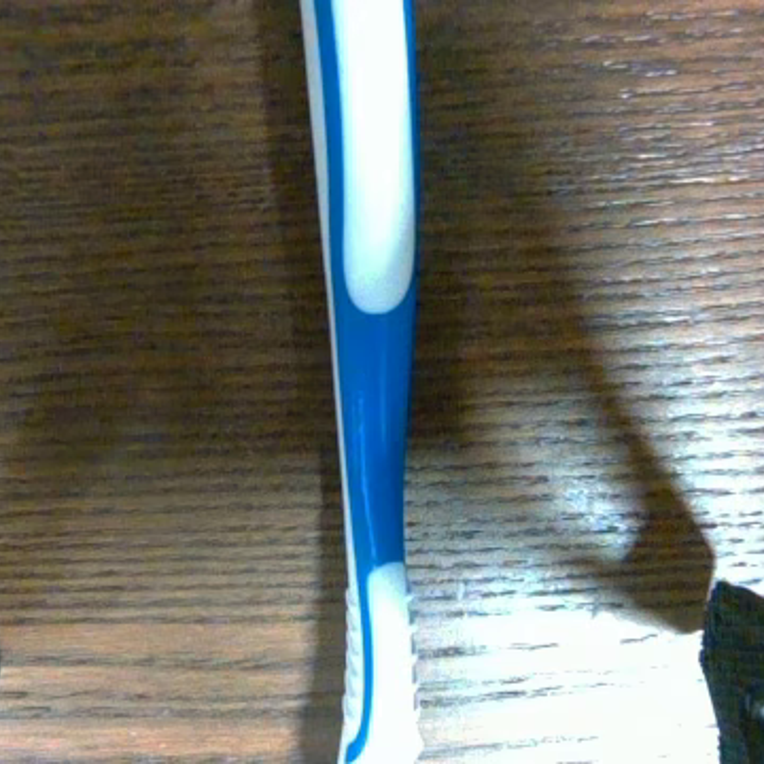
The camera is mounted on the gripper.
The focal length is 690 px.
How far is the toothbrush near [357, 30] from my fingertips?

7.4 cm

